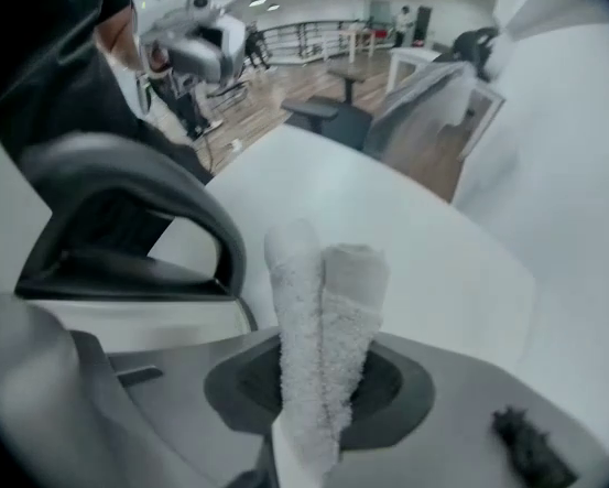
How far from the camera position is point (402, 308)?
170 mm

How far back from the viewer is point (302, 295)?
0.254 ft

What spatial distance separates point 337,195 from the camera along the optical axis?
23.3cm

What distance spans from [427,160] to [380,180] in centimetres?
151.3

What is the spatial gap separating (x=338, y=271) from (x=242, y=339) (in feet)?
0.199

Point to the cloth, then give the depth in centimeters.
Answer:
(325, 314), 7.3 centimeters

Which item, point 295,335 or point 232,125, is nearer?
point 295,335

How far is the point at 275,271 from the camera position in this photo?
88 mm

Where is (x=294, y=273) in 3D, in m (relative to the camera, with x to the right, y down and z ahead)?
(-0.005, 0.015, 0.082)

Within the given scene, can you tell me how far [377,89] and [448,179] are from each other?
6.181ft

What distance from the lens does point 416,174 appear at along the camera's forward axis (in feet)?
3.682

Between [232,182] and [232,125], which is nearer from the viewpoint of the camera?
[232,182]

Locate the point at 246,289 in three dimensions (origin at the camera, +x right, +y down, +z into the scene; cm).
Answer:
(-7.8, 6.0, 21.3)

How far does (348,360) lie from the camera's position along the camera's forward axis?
0.217 ft

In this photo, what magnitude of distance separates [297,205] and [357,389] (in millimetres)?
219

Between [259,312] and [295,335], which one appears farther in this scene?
[259,312]

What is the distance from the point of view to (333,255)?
0.083m

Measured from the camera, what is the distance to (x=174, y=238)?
26.8 cm
